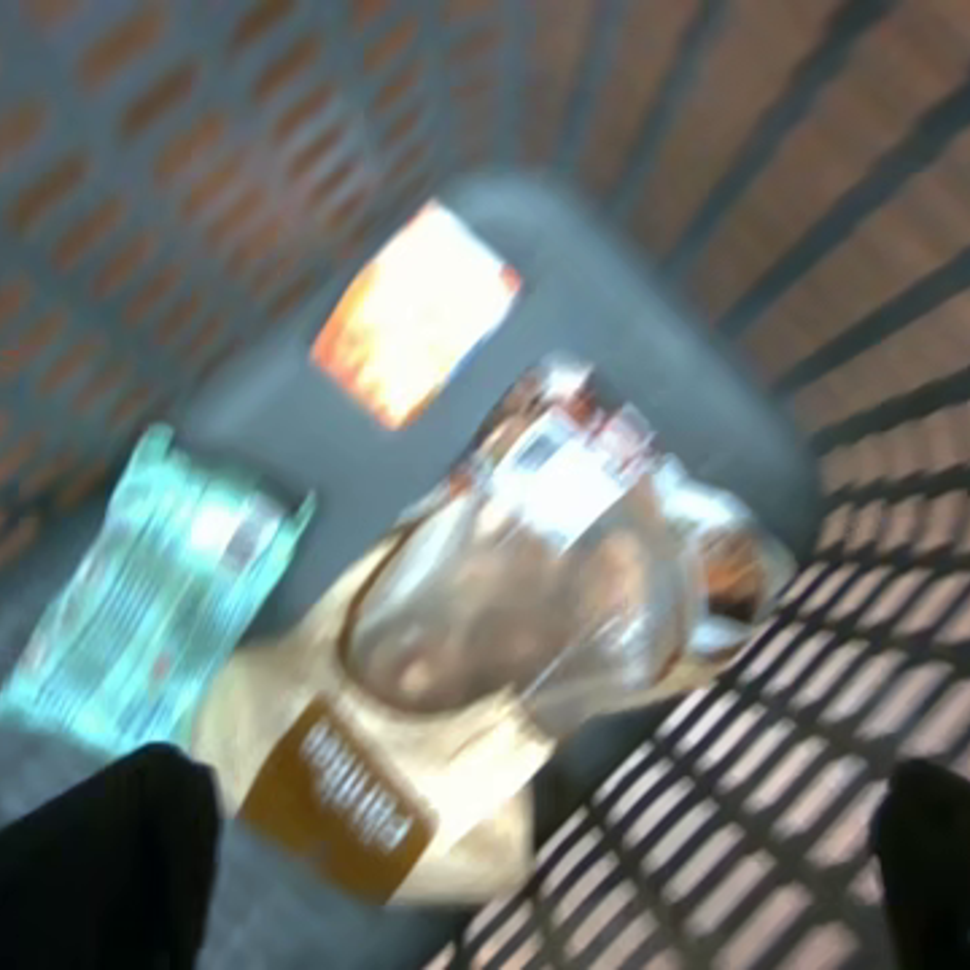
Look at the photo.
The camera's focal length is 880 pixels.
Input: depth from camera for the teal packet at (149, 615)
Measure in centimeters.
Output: 34.1
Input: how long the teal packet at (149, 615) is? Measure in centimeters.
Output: 11.6
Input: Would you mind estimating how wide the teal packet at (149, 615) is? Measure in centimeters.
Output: 6.7
